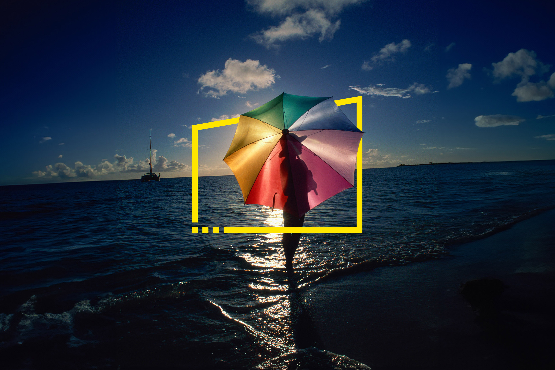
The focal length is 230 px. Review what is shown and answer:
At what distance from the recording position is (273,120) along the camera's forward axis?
3.40 m

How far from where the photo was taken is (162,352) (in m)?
3.32

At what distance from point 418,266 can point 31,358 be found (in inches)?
296

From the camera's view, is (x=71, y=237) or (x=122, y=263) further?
(x=71, y=237)

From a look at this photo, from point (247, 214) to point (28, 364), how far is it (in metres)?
12.6

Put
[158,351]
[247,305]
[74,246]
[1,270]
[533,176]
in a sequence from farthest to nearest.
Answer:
[533,176]
[74,246]
[1,270]
[247,305]
[158,351]

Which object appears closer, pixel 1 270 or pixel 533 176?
pixel 1 270

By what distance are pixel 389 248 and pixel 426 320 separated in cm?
369

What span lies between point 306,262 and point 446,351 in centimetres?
371

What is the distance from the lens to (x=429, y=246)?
7156 millimetres

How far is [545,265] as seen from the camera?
5.21m

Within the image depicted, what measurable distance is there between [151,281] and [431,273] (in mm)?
6608

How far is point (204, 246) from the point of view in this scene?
27.5 feet

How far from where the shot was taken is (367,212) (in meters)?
13.7

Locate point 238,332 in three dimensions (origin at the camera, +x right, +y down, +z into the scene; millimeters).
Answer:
(-612, 2321, 3666)

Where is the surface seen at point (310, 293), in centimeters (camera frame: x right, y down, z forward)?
(68, 222, 477)

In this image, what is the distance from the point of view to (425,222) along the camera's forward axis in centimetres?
1033

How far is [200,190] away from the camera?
45625mm

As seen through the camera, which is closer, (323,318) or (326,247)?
(323,318)

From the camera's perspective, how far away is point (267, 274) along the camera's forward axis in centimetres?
586

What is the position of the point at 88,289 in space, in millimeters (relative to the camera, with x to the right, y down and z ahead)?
(-4391, 2431, 5391)

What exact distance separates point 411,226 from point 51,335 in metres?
11.2

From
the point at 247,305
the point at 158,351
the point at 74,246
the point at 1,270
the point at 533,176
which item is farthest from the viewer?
the point at 533,176
